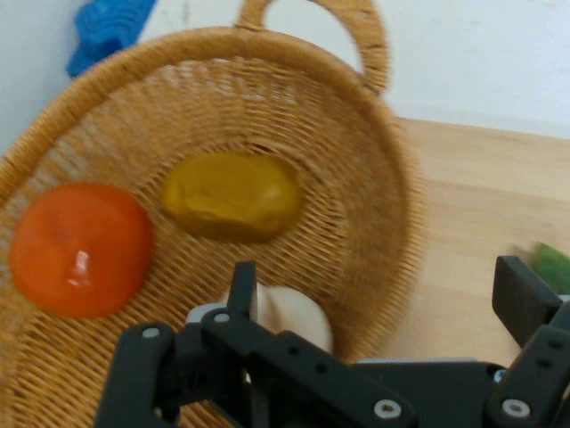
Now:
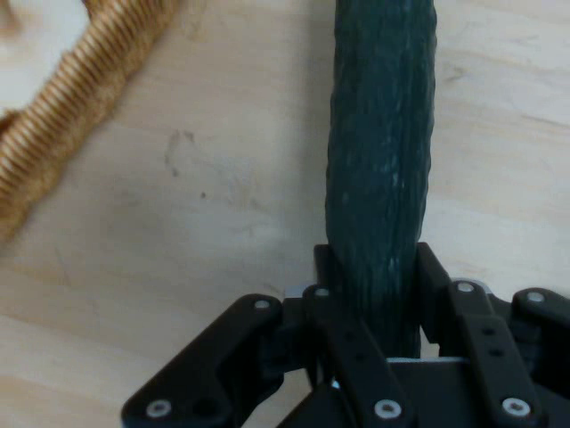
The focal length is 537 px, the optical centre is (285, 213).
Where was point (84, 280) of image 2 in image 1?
out of view
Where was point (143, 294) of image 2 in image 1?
out of view
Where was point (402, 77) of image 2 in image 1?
out of view
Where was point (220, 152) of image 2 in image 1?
hidden
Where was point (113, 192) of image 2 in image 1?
out of view
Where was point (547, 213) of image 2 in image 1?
out of view
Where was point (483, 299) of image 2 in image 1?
on the gripper
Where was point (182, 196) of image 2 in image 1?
out of view
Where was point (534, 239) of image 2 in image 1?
out of view
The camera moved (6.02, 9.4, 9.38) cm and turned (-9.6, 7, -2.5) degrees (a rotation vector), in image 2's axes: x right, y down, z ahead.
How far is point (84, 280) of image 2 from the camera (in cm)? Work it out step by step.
Match in image 1: out of view, so can't triangulate
Depth ≈ 24.3 cm
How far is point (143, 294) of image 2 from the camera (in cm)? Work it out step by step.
Match in image 1: out of view, so can't triangulate
Depth ≈ 24.0 cm
